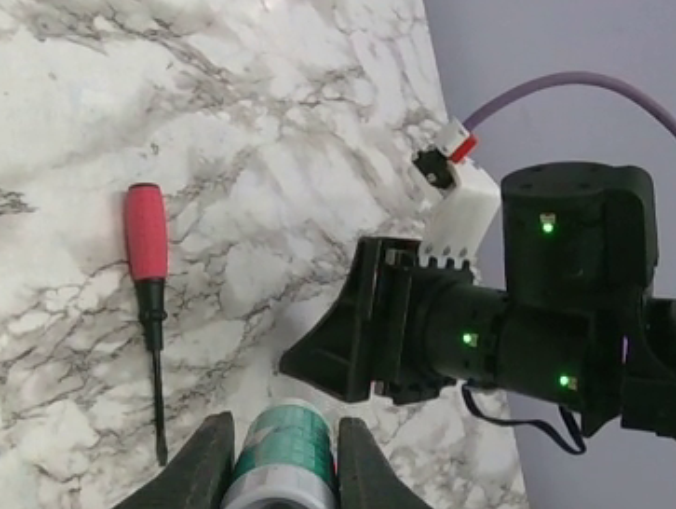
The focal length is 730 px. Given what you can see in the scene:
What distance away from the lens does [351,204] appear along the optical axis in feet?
2.11

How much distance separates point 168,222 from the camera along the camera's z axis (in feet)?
1.51

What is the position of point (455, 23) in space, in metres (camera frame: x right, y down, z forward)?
(0.136, -0.267, 0.890)

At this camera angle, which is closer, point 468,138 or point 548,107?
point 468,138

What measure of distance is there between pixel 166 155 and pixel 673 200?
20.90 inches

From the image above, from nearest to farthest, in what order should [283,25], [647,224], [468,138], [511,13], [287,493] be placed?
[287,493]
[647,224]
[468,138]
[283,25]
[511,13]

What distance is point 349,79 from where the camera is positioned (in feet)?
2.27

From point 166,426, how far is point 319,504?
340mm

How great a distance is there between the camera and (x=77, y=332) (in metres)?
0.39

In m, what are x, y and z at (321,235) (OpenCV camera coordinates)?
(-0.014, -0.014, 0.598)

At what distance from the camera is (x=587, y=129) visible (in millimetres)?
805

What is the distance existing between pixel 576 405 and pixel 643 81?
1.670 ft

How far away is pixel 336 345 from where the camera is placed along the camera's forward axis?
46.0 cm

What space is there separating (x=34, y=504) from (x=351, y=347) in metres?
0.20

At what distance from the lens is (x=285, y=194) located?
1.870ft

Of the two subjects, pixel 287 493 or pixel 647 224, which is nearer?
pixel 287 493

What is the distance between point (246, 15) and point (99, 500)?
381 mm

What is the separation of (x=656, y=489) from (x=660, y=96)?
41.1 cm

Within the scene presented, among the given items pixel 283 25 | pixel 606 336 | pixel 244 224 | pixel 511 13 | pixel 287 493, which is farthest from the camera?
pixel 511 13

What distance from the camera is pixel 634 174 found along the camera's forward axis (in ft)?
1.15

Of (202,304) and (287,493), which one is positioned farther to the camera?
(202,304)

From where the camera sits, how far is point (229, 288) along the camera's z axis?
49.4cm

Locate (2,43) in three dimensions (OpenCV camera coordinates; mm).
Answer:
(-178, -111, 396)
